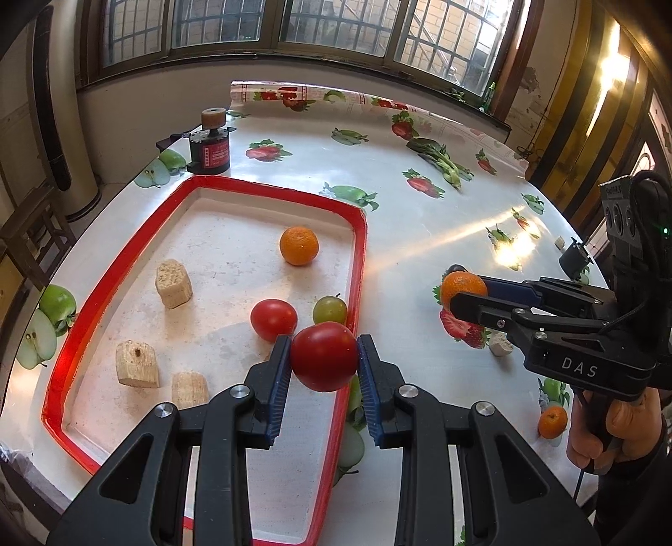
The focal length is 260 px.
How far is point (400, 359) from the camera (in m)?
0.197
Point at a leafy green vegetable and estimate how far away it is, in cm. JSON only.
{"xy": [439, 159], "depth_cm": 46.7}
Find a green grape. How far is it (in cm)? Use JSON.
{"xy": [330, 310], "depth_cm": 19.0}
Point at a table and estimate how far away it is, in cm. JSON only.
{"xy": [420, 234], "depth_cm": 30.7}
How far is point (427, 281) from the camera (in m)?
0.258
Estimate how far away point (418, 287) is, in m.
0.250
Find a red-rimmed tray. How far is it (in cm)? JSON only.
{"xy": [359, 261], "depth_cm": 22.9}
